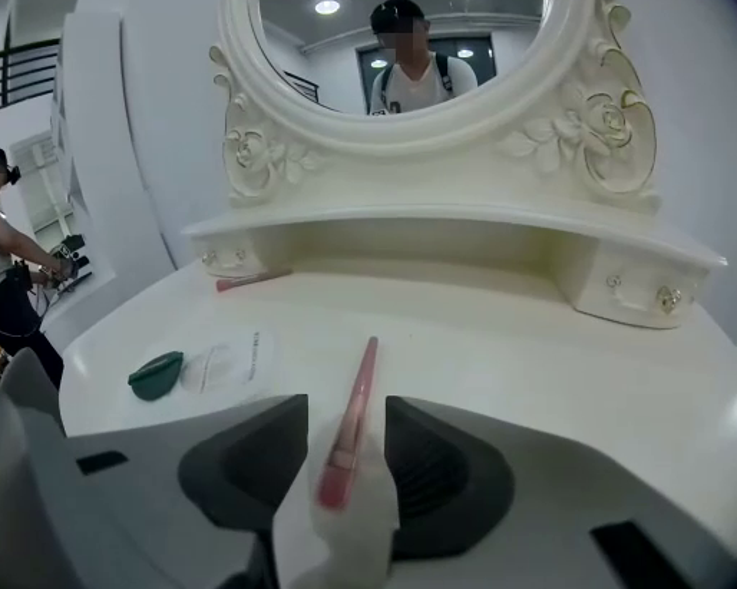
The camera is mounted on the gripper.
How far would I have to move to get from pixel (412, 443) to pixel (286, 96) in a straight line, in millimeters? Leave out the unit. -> 404
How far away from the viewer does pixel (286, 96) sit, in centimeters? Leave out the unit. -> 23.3
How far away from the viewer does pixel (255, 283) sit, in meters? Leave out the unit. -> 0.287
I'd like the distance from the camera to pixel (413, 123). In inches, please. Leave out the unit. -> 8.6
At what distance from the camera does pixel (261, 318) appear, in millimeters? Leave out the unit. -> 212
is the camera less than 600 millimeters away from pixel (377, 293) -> Yes
